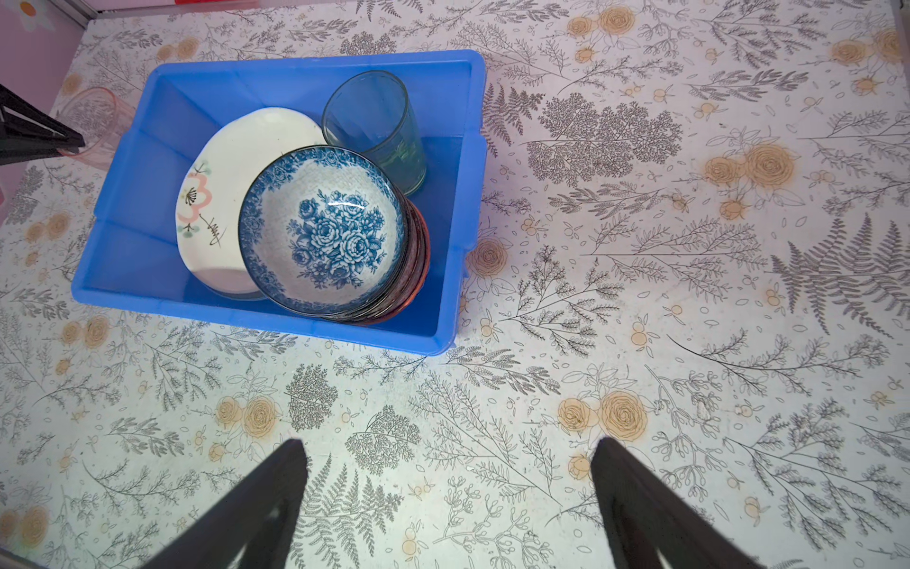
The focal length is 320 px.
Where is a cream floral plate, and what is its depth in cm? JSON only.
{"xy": [217, 197], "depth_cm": 37.1}
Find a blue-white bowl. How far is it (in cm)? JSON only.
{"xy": [321, 222], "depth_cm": 27.2}
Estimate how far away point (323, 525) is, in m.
0.304
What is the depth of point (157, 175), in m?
0.349
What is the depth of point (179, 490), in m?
0.337
